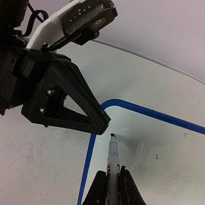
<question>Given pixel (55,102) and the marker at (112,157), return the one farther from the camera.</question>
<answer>Pixel (55,102).</answer>
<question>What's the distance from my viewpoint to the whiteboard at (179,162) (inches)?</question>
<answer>5.1 in.</answer>
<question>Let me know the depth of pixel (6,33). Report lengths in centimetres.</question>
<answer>13.7 cm.</answer>
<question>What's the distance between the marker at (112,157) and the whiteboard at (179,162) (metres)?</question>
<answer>0.077 m.</answer>
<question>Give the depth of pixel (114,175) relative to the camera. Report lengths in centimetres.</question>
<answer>8.9 cm.</answer>
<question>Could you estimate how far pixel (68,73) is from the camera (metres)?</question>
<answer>0.133 m.</answer>
